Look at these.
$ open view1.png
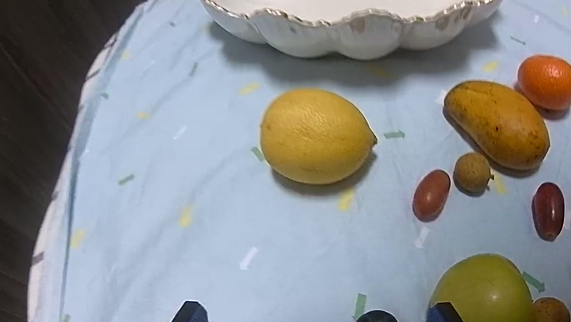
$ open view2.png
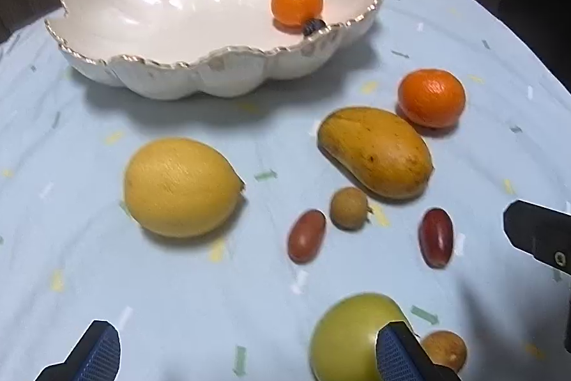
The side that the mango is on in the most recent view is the right.
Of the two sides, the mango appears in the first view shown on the right.
